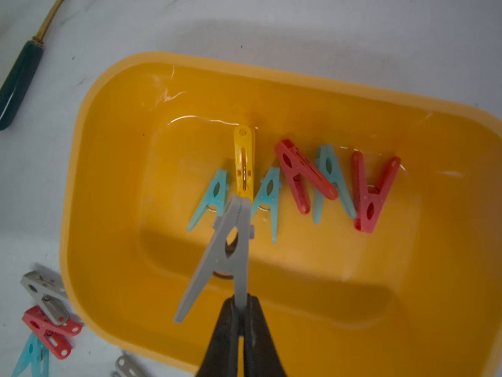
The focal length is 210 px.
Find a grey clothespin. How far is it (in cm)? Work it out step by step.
Pixel: (47, 289)
Edge pixels: (31, 271), (68, 317)
Apparent size = sqrt((68 - 31)^2 + (317 - 271)^2) = 59 px
Physical size: about 5.6 cm
Depth = focal length * physical size / apparent size = 210 * 5.6 / 59 = 19.9 cm
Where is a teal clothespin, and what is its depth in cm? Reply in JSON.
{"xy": [328, 162], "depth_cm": 16.2}
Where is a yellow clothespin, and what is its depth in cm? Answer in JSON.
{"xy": [244, 138], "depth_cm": 16.2}
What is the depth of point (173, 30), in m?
0.183
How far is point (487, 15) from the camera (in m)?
0.155
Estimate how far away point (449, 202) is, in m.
0.143
